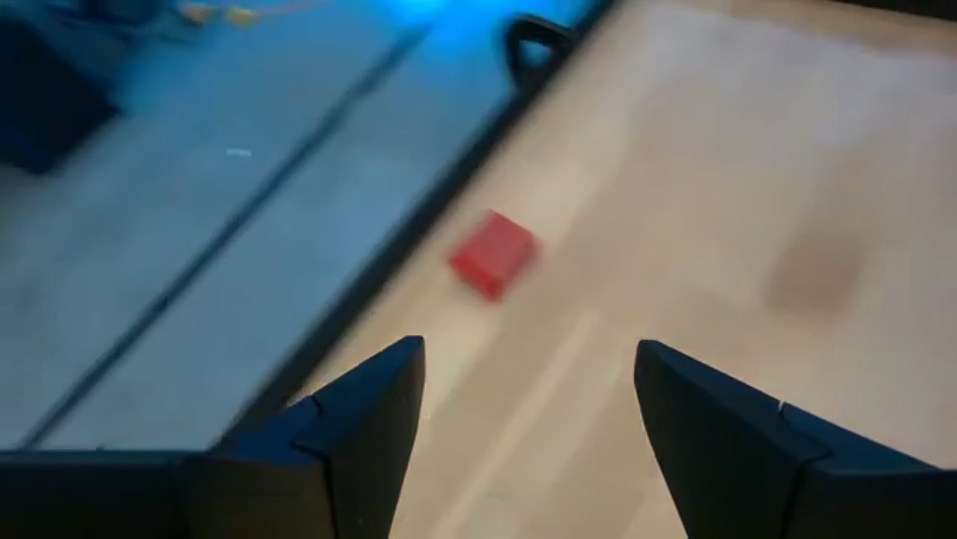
Distance from the end of the fingers to the red block, please.
[A] 25 centimeters [B] 45 centimeters
Answer: A
